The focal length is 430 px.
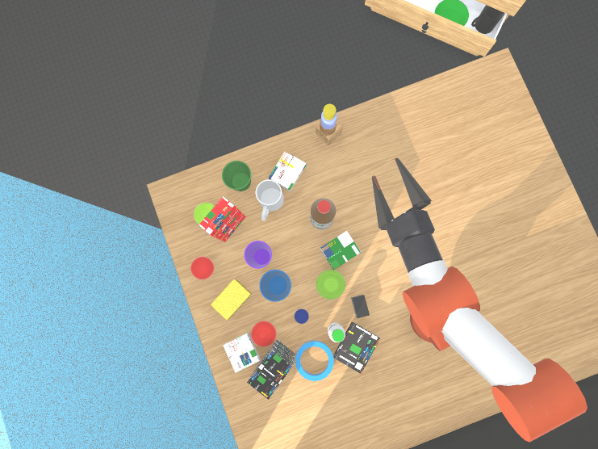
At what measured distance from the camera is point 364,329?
1147 mm

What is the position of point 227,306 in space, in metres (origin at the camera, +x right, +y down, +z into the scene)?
(-0.193, 0.220, 1.165)

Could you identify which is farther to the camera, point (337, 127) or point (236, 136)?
point (236, 136)

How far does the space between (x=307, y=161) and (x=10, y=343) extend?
81.9 cm

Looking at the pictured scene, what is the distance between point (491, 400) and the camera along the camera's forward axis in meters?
1.15

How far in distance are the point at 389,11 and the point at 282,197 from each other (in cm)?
120.0

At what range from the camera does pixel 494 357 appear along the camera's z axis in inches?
29.14

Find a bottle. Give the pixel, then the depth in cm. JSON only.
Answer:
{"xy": [322, 213], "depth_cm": 104.9}

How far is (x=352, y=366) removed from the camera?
112.0 centimetres

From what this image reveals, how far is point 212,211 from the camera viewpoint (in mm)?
1041

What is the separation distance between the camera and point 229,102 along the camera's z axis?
7.049ft

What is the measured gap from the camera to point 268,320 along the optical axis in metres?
1.19

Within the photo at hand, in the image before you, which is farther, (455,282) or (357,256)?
(357,256)

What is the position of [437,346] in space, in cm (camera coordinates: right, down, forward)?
(33.3, 29.5, 104.2)

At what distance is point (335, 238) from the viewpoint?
1183mm

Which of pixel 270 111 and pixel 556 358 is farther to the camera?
pixel 270 111

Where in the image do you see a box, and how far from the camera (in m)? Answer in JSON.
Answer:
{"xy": [340, 250], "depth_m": 1.179}

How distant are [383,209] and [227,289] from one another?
49.4 centimetres

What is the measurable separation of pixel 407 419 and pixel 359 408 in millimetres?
129
